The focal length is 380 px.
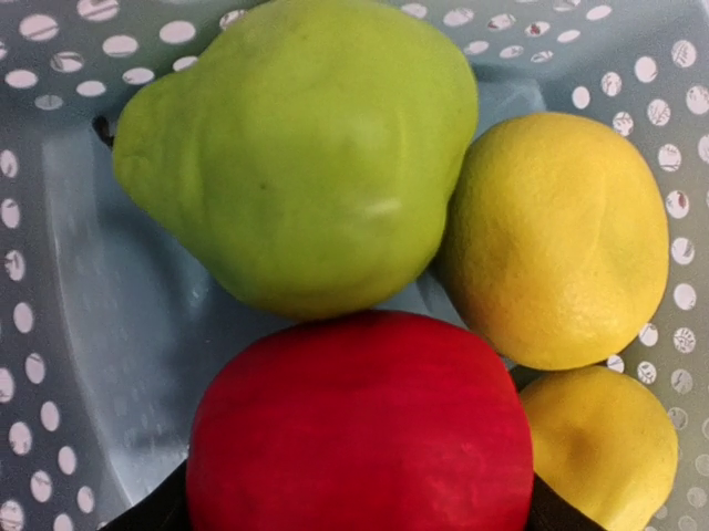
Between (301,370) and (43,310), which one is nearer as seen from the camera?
(301,370)

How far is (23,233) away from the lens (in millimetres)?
81

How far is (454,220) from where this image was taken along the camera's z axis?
3.54 inches

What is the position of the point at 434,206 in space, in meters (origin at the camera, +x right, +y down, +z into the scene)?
(0.015, -0.010, 0.065)

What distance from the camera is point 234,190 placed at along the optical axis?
6.0 cm

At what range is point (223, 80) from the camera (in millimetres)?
59

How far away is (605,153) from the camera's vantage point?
0.243ft

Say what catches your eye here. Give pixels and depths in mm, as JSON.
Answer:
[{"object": "red tomato", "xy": [355, 431], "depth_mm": 55}, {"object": "green pear", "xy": [299, 155], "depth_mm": 56}]

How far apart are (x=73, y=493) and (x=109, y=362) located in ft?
0.148

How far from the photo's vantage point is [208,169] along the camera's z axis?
0.062 metres

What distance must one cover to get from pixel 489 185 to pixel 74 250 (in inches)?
4.83

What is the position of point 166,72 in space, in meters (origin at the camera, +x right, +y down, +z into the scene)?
(-0.048, -0.049, 0.082)

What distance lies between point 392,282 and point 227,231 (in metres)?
0.031

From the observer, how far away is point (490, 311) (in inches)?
3.41

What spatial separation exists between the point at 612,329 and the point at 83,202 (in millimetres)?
157

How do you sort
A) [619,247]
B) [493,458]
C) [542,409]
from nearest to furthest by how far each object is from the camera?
1. [493,458]
2. [619,247]
3. [542,409]

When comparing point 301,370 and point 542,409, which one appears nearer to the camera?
point 301,370

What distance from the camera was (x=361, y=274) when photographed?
0.064m
